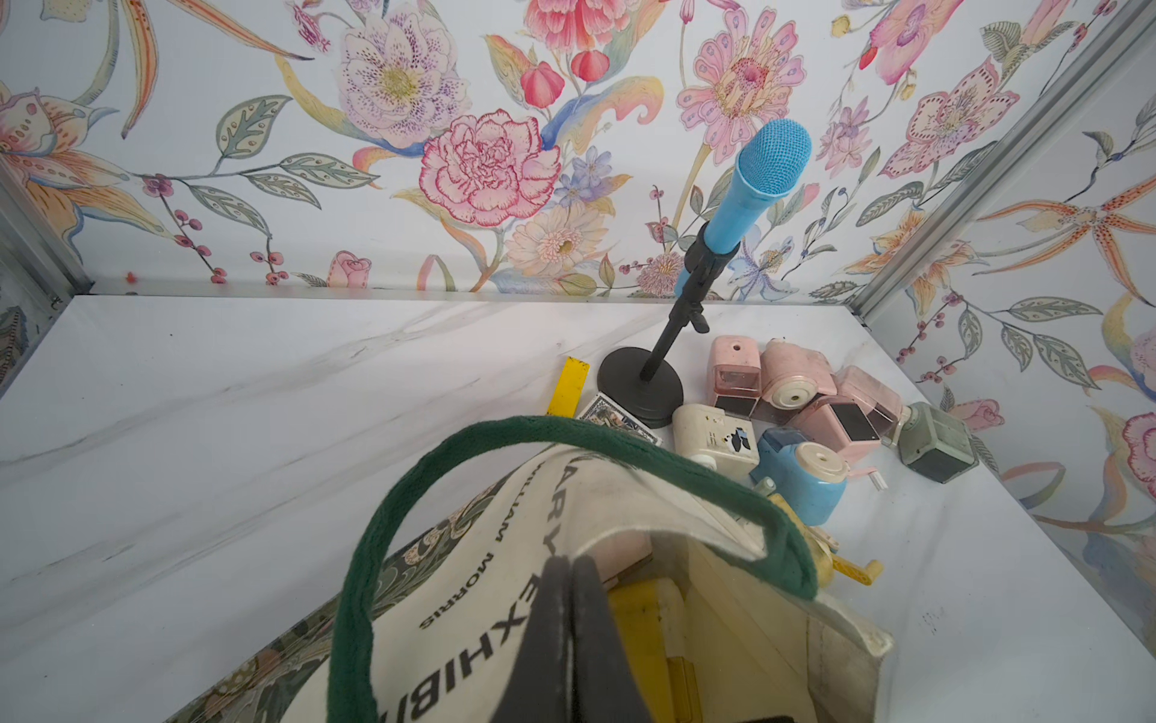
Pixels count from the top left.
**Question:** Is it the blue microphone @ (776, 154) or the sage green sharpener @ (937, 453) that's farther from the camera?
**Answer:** I'd go with the sage green sharpener.

